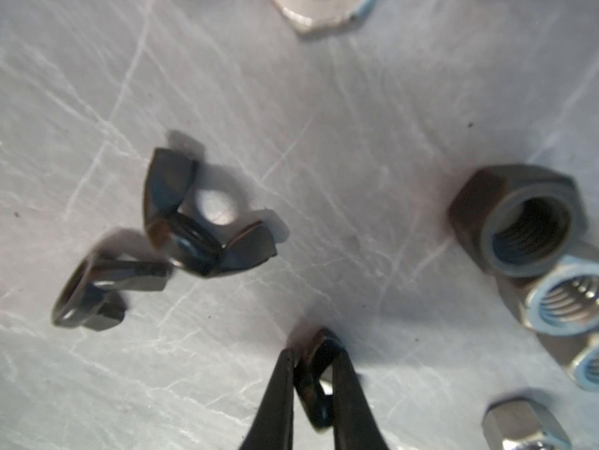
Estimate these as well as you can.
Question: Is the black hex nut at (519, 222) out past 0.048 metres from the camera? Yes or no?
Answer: yes

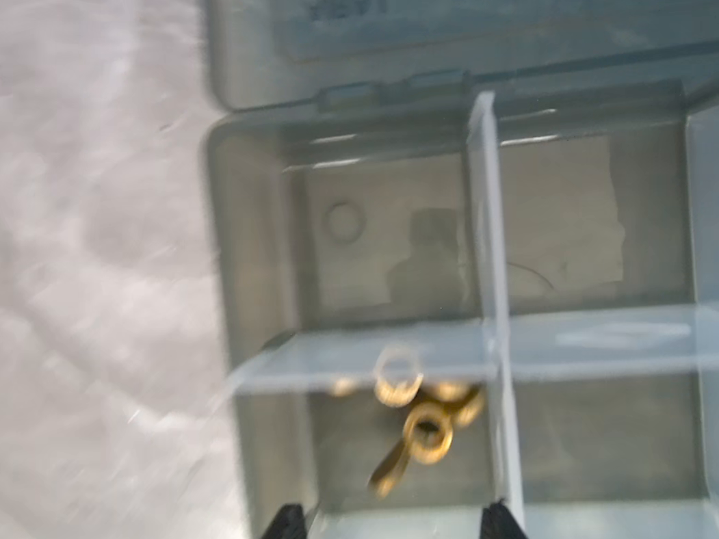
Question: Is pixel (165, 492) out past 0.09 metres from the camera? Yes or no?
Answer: yes

